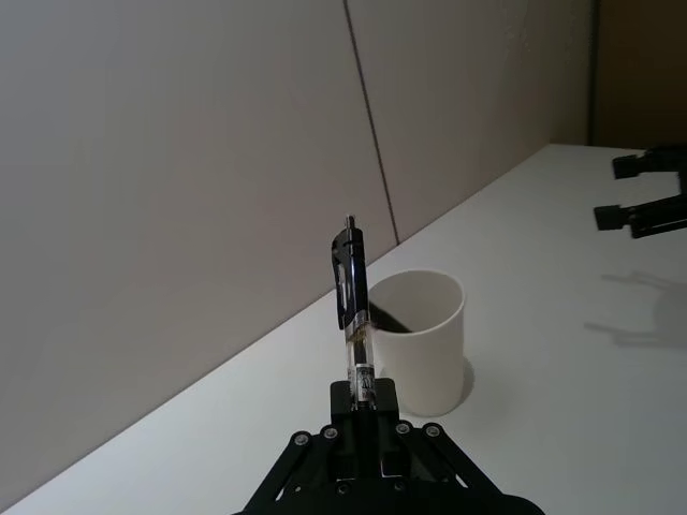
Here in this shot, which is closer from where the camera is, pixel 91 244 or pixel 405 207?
pixel 91 244

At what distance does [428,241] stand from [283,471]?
52.6cm

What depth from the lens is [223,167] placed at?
45.0cm

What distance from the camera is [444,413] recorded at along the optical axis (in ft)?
1.205

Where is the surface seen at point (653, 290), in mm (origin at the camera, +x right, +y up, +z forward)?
(328, -41, 446)

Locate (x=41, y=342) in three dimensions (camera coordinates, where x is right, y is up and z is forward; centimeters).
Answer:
(-27.7, -8.3, 38.2)

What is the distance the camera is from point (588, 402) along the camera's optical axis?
1.149 ft

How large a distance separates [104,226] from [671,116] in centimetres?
89.9

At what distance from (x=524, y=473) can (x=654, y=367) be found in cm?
15.9

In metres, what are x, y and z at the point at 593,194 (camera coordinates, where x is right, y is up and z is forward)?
(0.379, 0.087, 0.642)

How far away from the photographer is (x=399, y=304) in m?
0.384

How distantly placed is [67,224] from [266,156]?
208 mm

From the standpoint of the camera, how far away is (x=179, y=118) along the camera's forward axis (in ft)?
1.342

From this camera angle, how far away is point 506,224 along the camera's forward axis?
624 millimetres

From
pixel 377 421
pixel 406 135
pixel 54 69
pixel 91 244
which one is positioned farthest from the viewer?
pixel 406 135

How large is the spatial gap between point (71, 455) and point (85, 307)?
156 millimetres

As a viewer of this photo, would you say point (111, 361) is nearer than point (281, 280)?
Yes

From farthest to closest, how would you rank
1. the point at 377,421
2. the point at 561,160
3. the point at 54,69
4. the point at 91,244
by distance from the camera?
the point at 561,160
the point at 91,244
the point at 54,69
the point at 377,421

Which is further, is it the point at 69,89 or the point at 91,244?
the point at 91,244

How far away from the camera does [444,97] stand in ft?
2.042

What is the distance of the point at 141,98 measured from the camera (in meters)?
0.383

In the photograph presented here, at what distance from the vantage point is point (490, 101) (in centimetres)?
68.6

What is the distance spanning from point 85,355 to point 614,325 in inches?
20.50
